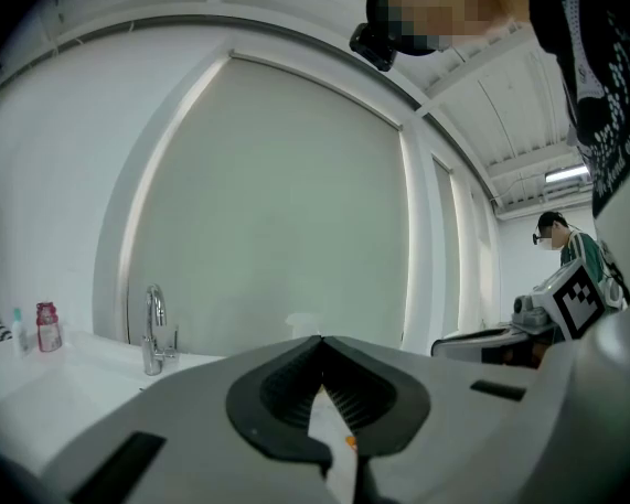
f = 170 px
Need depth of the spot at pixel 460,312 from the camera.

141.7 cm

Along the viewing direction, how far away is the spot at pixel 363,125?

108.6 cm

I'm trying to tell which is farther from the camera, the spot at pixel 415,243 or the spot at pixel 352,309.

the spot at pixel 415,243

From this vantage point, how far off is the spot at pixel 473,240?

144.8 cm

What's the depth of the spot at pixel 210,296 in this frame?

59.7 cm

